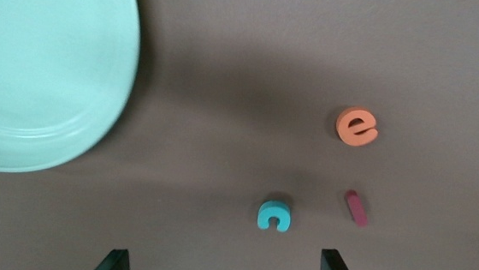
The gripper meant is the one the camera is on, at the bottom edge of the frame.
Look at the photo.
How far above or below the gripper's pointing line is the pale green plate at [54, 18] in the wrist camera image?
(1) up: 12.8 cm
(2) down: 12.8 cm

1

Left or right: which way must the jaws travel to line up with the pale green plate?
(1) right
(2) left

2

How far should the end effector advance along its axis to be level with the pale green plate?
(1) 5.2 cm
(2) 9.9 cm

1

